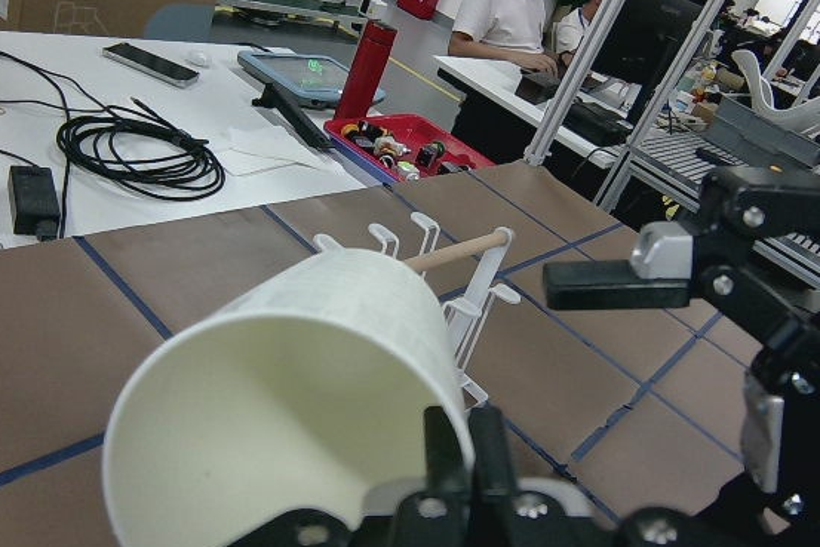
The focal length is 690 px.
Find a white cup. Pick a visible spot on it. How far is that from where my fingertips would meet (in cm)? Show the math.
Where the fingertips would meet: pixel (473, 449), depth ≈ 16.0 cm
White cup: pixel (283, 403), depth ≈ 20.9 cm
Ahead = object depth − fingertip depth = 20.9 − 16.0 = 4.9 cm
Right of the fingertips ≈ -5.4 cm
Down from the fingertips ≈ 0.4 cm
Total distance = √(ahead² + right² + down²) = √(4.9² + (-5.4)² + 0.4²) = 7.3 cm
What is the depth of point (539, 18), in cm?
281.6
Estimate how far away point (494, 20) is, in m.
2.697
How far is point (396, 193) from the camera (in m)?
1.067
